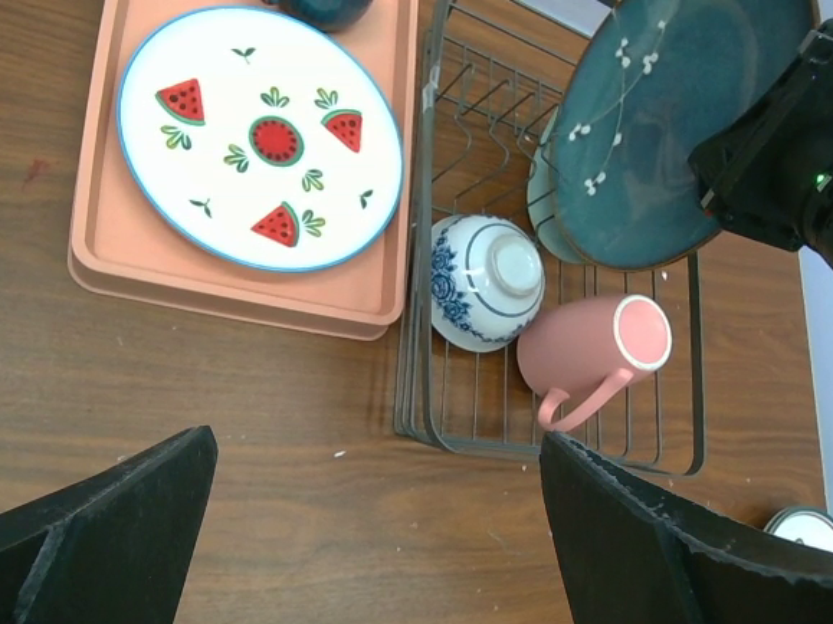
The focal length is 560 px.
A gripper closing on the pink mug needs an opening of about 7.9 cm.
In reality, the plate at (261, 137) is 20.6 cm wide.
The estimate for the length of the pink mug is 12.4 cm.
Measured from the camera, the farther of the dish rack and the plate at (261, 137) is the dish rack.
